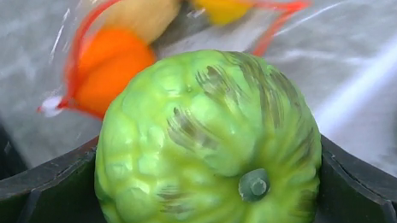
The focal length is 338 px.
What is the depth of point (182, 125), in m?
0.09
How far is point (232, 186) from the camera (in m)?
0.09
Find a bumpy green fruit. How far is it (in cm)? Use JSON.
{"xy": [211, 165], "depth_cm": 8.8}
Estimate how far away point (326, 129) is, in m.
0.30
